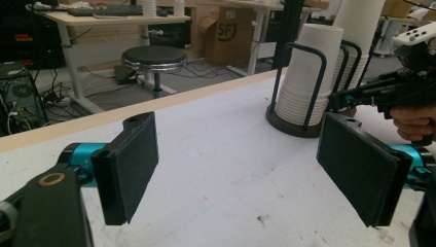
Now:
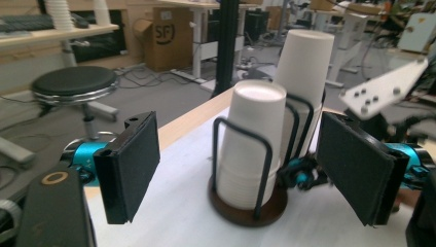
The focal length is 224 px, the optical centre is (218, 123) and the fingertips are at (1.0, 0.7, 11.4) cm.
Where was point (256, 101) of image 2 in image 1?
[319, 29]
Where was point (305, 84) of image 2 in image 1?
[358, 33]
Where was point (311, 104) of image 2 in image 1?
[360, 50]
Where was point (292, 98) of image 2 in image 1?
[345, 43]
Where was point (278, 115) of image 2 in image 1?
[336, 43]
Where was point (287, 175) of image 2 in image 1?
[337, 97]
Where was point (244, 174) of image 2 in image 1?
[300, 92]
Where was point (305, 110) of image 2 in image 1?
[354, 55]
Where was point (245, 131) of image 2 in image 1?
[308, 48]
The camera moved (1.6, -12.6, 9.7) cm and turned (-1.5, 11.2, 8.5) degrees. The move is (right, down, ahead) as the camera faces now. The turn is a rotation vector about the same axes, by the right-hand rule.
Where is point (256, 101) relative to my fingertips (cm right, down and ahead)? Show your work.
In image 1: (319, 29)
Lens distortion: small
Without the rotation = (319, 29) rotated by (1.5, -11.2, -8.5) degrees = (257, 18)
Shift in y = 18 - 101 = -83 px
Pixels from centre = 18 - 123 = -105 px
Depth = (focal length * move down - pixels from centre * move ahead) / shift = (224 * (-12.6) - (-105) * 9.7) / (-83) = (-2822.4 - (-1018.5)) / (-83) = -1803.9 / (-83) = 21.7 cm
Right of the camera = (x - centre x) * depth / focal length = (256 - 218) * 21.7 / 224 = 3.7 cm
Down from the camera = (y - centre y) * depth / focal length = (101 - 123) * 21.7 / 224 = -2.1 cm
From the fingertips = (right, down, depth) - fingertips = (3.7, -2.1, 21.7) - (1.0, 0.7, 11.4) = (2.7, -2.8, 10.3) cm
Between the fingers? no
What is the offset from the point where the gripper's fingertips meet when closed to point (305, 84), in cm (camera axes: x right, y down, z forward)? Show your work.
In image 1: (358, 33)
Lens distortion: small
Without the rotation = (358, 33) rotated by (1.5, -11.2, -8.5) degrees = (291, 19)
Shift in y = 19 - 84 = -65 px
Pixels from centre = 19 - 123 = -104 px
Depth = (focal length * move down - pixels from centre * move ahead) / shift = (224 * (-12.6) - (-104) * 9.7) / (-65) = (-2822.4 - (-1008.8)) / (-65) = -1813.6 / (-65) = 27.9 cm
Right of the camera ~ 11.0 cm
Down from the camera ~ -4.8 cm
From the fingertips = (right, down, depth) - fingertips = (11.0, -4.8, 27.9) - (1.0, 0.7, 11.4) = (10.0, -5.5, 16.5) cm
Between the fingers? no
